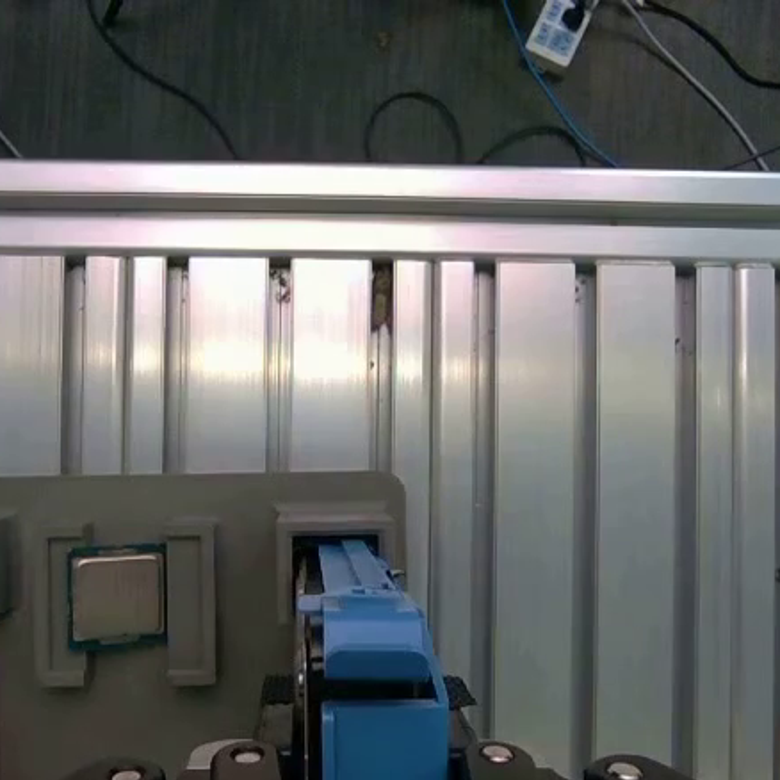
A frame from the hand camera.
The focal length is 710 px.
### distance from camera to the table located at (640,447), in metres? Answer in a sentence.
The table located at (640,447) has a depth from the camera of 0.277 metres.

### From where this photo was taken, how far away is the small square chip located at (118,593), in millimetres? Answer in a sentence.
The small square chip located at (118,593) is at a depth of 254 millimetres.

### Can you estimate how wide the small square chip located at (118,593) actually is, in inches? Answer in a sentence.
The estimated width of the small square chip located at (118,593) is 1.3 inches.

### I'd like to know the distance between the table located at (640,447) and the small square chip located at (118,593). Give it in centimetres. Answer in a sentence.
distance from the table located at (640,447) to the small square chip located at (118,593) is roughly 20.7 centimetres

